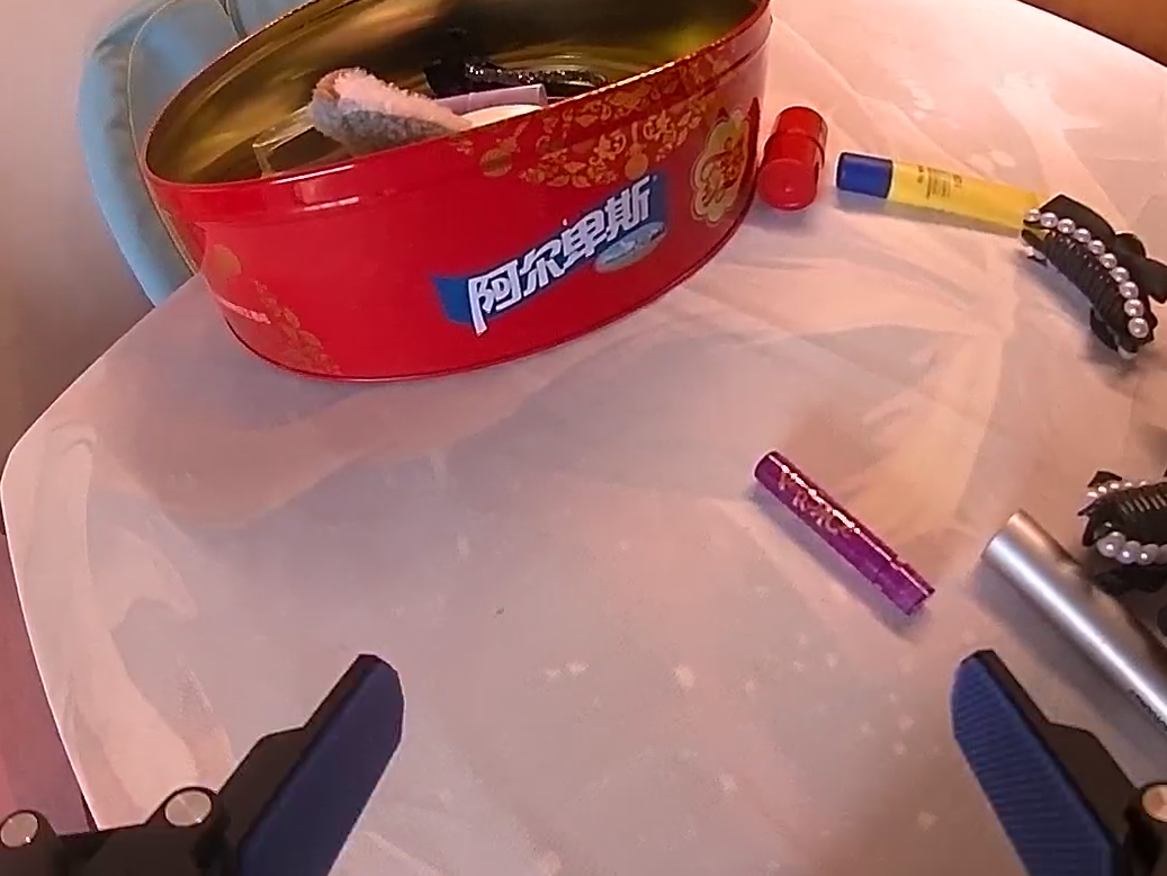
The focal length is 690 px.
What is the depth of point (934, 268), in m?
0.247
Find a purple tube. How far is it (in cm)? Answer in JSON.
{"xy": [778, 472], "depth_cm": 18.9}
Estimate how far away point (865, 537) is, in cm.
17.6
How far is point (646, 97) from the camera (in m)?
0.175
